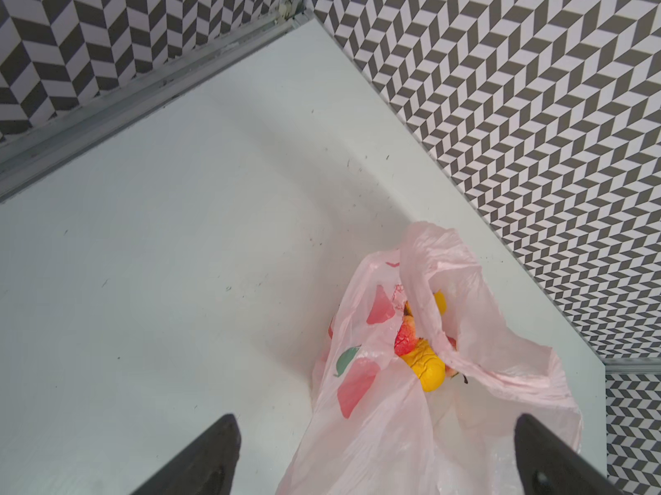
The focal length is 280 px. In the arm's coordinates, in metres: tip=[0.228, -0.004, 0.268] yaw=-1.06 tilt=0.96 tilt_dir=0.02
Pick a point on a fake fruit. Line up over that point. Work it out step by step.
Fake fruit: pixel (422, 359)
Going straight down, the gripper lands at: (215, 381)
Offset right in the picture: about 0.225 m
Offset up in the picture: about 0.019 m
Picture right, in the arm's axes = (cos(yaw), sin(yaw)) = (cos(-1.06), sin(-1.06)) = (0.489, -0.872)
Picture up, in the arm's axes = (-sin(yaw), cos(yaw)) = (0.872, 0.489)
Move = offset right * picture right + offset up * picture up = 0.225 * (0.489, -0.872) + 0.019 * (0.872, 0.489) = (0.127, -0.187) m
Target = tip + move = (0.228, -0.004) + (0.127, -0.187) = (0.355, -0.191) m
Length of the move = sqrt(0.127^2 + (-0.187)^2) = 0.226 m
Lined up already (within 0.02 m)? 0.226 >= 0.02, so no
